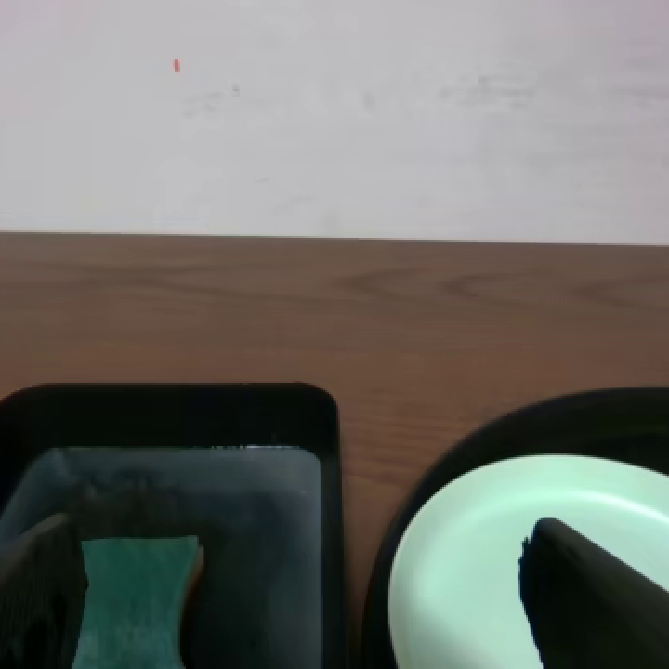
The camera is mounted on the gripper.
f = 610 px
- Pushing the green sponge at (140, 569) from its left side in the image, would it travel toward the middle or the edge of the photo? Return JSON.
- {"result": "the middle"}
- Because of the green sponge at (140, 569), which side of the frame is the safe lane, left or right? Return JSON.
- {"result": "right"}
